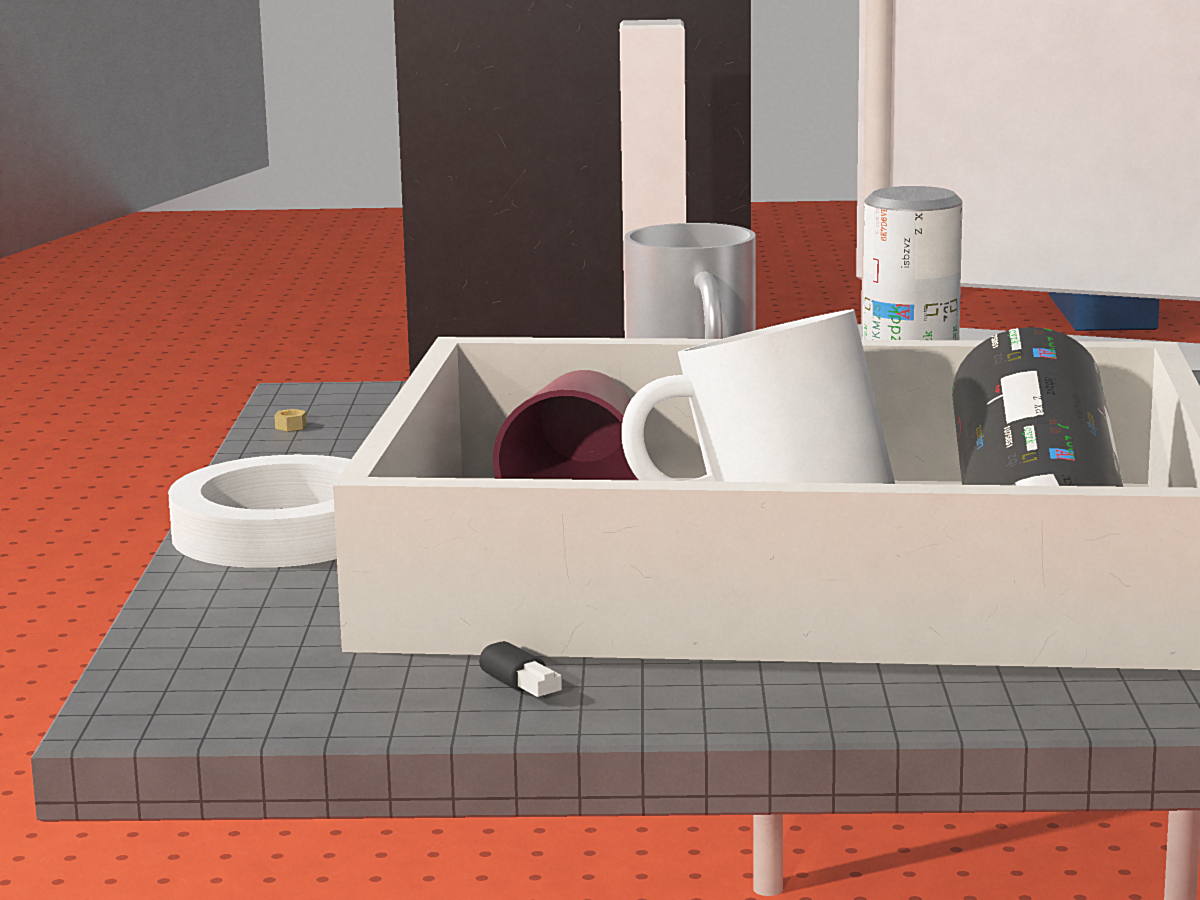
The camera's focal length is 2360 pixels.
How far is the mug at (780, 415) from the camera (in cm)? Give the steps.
Actual span ~ 11.5 cm
Edge pixels: (624, 451), (873, 395)
Span in the image = sqrt((873 - 624)**2 + (451 - 395)**2) = 255 px
Distance from the camera = focal length * actual span / span in the image = 2360 * 11.5 / 255 = 106.4 cm
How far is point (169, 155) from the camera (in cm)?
575.2
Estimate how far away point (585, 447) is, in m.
1.215
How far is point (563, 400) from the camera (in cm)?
120.9
